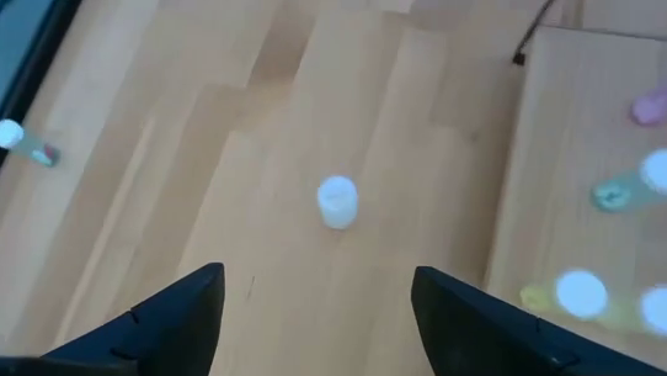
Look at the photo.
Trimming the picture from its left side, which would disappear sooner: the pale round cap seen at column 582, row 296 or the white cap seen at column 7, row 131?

the white cap

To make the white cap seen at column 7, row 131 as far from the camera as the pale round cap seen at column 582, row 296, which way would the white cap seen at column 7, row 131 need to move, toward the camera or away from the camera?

toward the camera

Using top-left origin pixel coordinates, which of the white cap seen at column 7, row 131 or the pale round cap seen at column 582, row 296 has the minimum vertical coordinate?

the white cap

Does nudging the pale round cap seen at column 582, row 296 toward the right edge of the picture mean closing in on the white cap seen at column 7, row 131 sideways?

no

